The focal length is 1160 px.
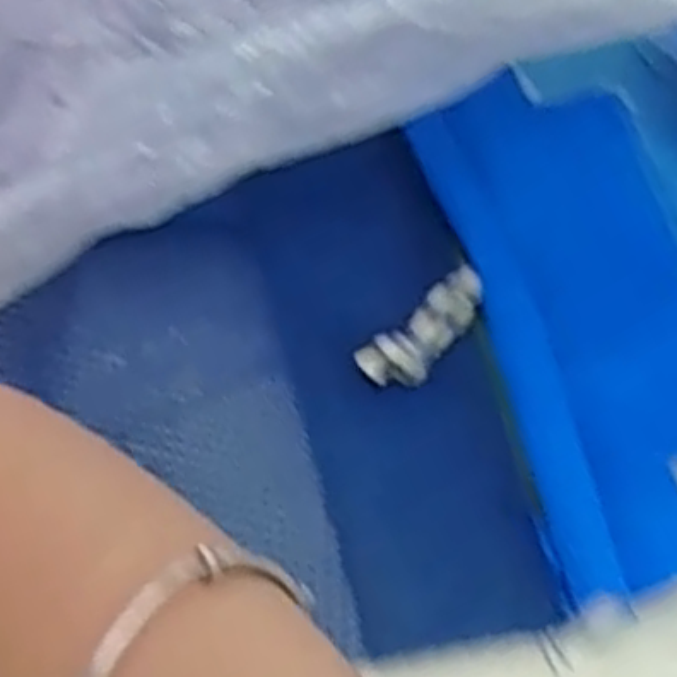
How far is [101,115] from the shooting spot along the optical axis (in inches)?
13.88

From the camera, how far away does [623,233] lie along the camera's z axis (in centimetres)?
38.7

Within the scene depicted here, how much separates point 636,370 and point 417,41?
0.12m

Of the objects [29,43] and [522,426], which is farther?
[29,43]

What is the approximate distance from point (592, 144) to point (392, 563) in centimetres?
17.2

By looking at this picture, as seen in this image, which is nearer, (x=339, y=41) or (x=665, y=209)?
(x=339, y=41)

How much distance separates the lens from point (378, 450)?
1.118ft

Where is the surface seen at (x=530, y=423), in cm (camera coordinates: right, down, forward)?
(5.8, 2.6, 35.0)

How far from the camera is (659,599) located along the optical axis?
12.40 inches

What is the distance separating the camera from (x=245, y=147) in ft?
1.15

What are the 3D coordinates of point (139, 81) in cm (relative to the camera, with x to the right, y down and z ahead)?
(-6.0, -7.8, 35.0)

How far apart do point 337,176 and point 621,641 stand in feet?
0.53

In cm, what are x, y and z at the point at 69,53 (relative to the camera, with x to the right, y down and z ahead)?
(-9.0, -9.6, 38.8)

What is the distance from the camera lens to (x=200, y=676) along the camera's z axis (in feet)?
0.81

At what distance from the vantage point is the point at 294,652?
256 mm

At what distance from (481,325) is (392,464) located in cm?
5.7

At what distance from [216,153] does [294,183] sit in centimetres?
2.8

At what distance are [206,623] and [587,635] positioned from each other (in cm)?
11.2

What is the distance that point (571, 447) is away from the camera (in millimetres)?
345

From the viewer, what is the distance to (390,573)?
0.32 metres
